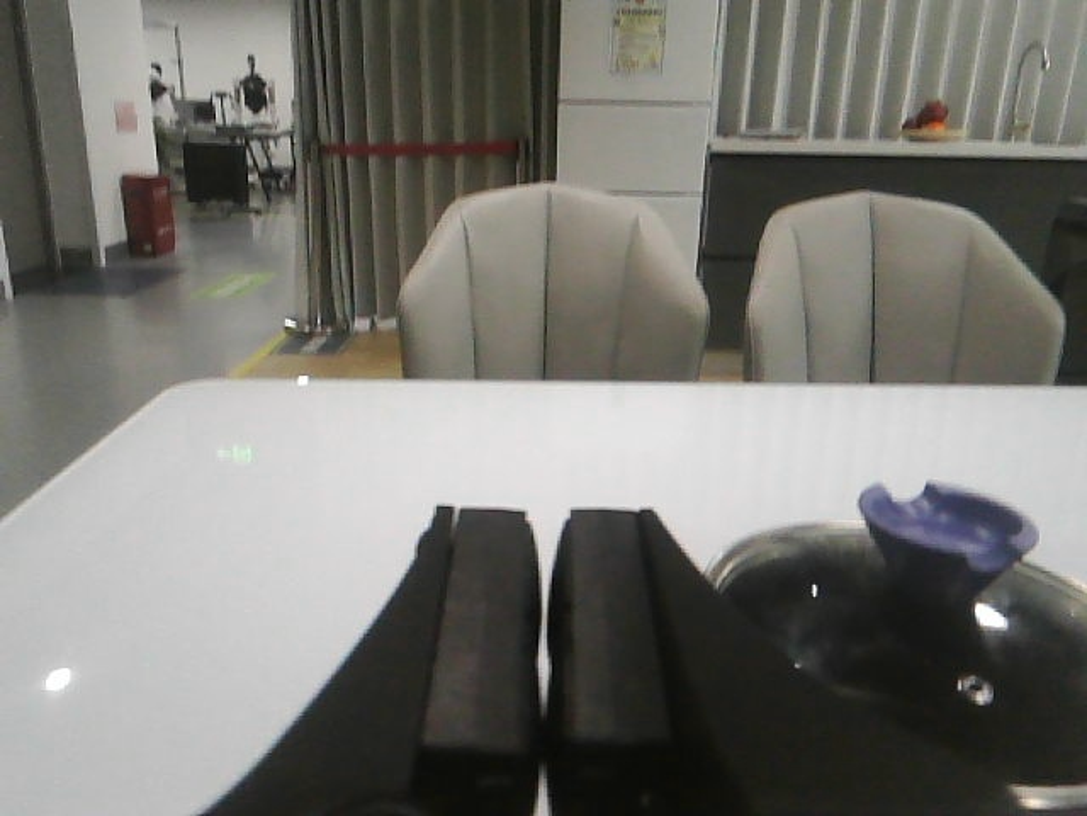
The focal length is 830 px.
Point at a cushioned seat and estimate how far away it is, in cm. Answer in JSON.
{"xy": [537, 281], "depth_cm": 135.2}
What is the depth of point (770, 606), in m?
0.371
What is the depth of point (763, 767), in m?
0.064
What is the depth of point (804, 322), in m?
1.303
